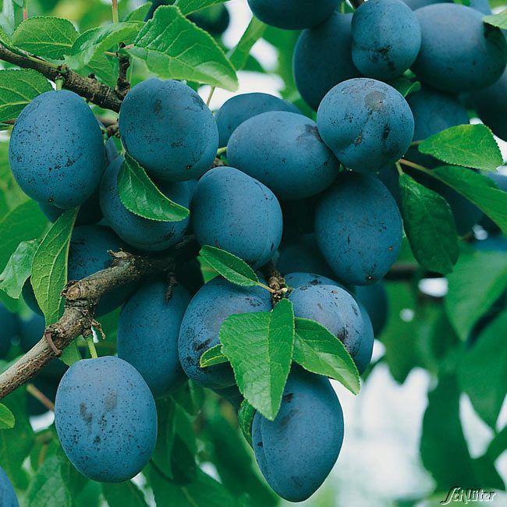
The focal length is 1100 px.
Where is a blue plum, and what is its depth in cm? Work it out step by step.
Position in the image: (300, 437)
Endpoints: (285, 498), (314, 374)
Size in pixels = √((314 - 285)² + (498 - 374)²) = 127 px
Physical size ≈ 4.4 cm
Distance from the camera = focal length · physical size / size in pixels = 1100 · 4.4 / 127 = 38.1 cm
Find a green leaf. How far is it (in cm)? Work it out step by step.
Position in the image: (260, 354)
Endpoints: (260, 312), (267, 418)
Size in pixels = √((267 - 260)² + (418 - 312)²) = 106 px
Physical size ≈ 3.6 cm
Distance from the camera = focal length · physical size / size in pixels = 1100 · 3.6 / 106 = 37.4 cm
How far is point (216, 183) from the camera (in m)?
0.421
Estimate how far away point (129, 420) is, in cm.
38.1
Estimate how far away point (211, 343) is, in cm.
39.4
